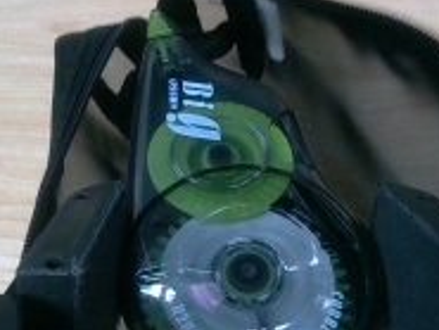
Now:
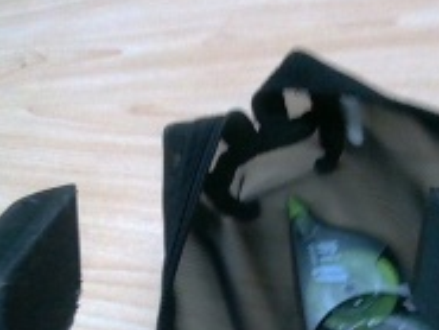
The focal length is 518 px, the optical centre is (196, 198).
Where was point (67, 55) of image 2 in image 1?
out of view
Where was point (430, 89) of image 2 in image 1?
out of view
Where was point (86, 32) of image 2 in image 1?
out of view
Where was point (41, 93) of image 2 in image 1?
out of view
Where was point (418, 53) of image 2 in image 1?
out of view
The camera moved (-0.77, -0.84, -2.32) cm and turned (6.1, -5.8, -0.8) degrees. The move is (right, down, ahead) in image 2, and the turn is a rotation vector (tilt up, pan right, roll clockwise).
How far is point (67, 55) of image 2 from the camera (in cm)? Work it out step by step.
Same point in image 1: out of view, so can't triangulate
Estimated depth: about 38.0 cm
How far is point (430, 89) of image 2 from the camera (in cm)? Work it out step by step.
Same point in image 1: out of view, so can't triangulate
Estimated depth: about 23.2 cm
